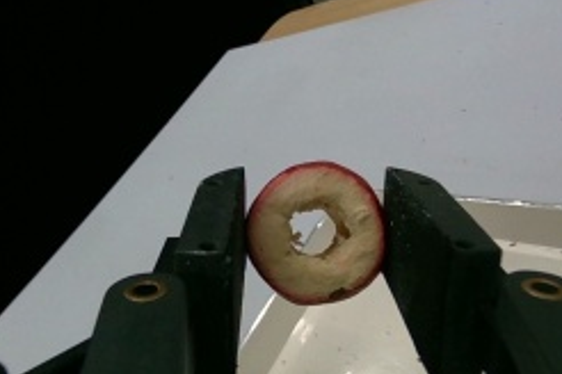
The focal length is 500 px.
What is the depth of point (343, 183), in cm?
8.3
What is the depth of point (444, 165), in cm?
25.9
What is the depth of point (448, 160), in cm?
26.0
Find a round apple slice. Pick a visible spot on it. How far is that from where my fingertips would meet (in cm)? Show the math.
Where the fingertips would meet: pixel (312, 206), depth ≈ 11.2 cm
Round apple slice: pixel (323, 277), depth ≈ 8.2 cm
Ahead = object depth - fingertip depth = 8.2 - 11.2 = -3.0 cm
Right of the fingertips ≈ -0.1 cm
Down from the fingertips ≈ 1.0 cm
Straight-line distance = √(ahead² + right² + down²) = √((-3.0)² + (-0.1)² + 1.0²) = 3.2 cm
